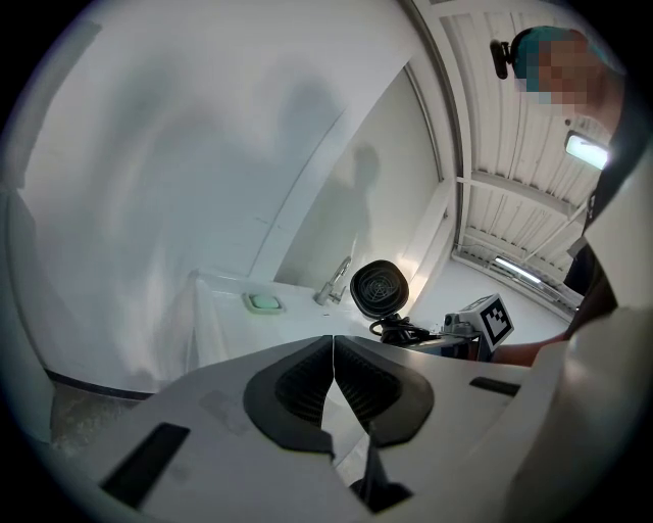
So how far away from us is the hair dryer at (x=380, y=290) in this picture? About 18.5 centimetres from the camera.
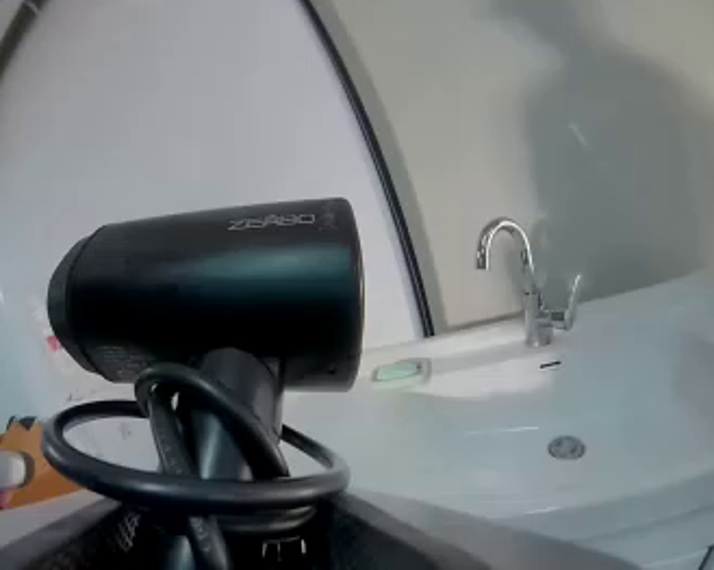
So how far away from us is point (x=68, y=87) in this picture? About 84.9 centimetres from the camera.
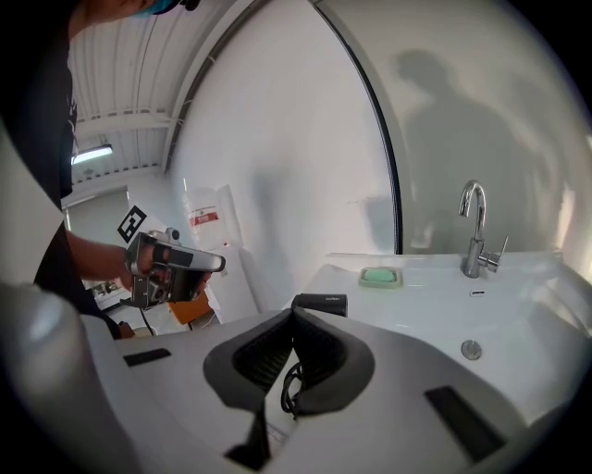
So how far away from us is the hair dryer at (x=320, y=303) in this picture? About 26.6 centimetres from the camera.
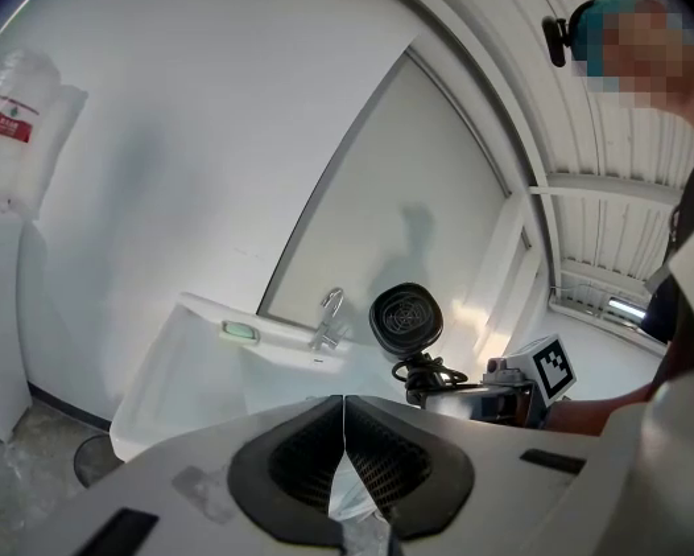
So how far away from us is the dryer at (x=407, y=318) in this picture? About 19.5 centimetres from the camera.
